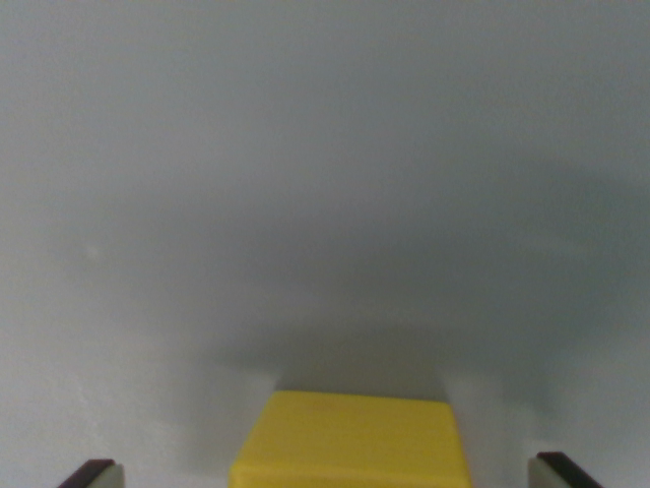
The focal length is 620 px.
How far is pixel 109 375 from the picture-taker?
0.513ft

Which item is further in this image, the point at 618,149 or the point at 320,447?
the point at 618,149

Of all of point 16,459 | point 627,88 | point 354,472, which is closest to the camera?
point 354,472

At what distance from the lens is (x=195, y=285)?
0.496ft

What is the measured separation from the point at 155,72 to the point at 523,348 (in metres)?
0.107

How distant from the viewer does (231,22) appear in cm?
14.2

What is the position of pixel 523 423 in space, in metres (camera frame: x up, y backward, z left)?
(-0.041, -0.148, -0.046)

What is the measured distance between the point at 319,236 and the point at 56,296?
6.7 cm

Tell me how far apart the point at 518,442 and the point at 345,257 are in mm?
60

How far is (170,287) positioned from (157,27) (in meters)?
0.061

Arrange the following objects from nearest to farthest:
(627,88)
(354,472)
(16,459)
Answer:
(354,472)
(627,88)
(16,459)

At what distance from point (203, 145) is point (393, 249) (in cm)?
5.1

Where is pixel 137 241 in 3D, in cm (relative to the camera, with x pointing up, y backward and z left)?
(0.2, -15.1, 4.7)

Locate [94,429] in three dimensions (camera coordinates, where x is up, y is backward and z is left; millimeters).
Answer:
(-45, -158, 59)

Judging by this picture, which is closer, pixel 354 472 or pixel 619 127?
pixel 354 472

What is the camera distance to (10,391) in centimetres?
15.9

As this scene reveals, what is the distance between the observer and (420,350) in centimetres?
14.8

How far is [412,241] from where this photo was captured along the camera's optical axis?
0.145m

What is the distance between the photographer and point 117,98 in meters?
0.147

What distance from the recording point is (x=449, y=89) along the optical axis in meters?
0.140

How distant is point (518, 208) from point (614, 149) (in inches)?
0.94

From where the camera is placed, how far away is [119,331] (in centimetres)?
15.5

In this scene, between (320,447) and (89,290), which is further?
(89,290)
